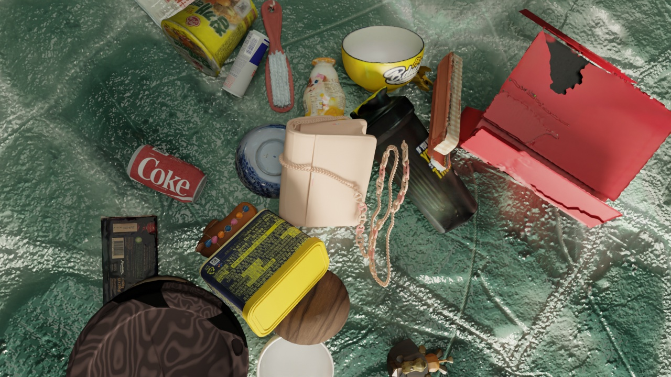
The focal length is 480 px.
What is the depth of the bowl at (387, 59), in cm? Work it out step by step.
Opposite edges: (341, 55), (423, 55)
True size ≈ 11.9 cm
Apparent size = 423 - 341 = 82 px
Distance from the camera = focal length * true size / apparent size = 480 * 11.9 / 82 = 69.7 cm
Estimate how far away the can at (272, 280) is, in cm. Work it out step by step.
Opposite edges: (321, 240), (243, 319)
True size ≈ 14.6 cm
Apparent size = sqrt((321 - 243)^2 + (319 - 240)^2) = 111 px
Distance from the camera = focal length * true size / apparent size = 480 * 14.6 / 111 = 63.1 cm
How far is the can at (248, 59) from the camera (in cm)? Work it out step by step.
Opposite edges: (261, 33), (230, 93)
True size ≈ 9.8 cm
Apparent size = sqrt((261 - 230)^2 + (93 - 33)^2) = 68 px
Distance from the camera = focal length * true size / apparent size = 480 * 9.8 / 68 = 69.2 cm
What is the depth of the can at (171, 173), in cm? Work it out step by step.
Opposite edges: (131, 158), (201, 190)
True size ≈ 10.8 cm
Apparent size = sqrt((201 - 131)^2 + (190 - 158)^2) = 77 px
Distance from the camera = focal length * true size / apparent size = 480 * 10.8 / 77 = 67.3 cm
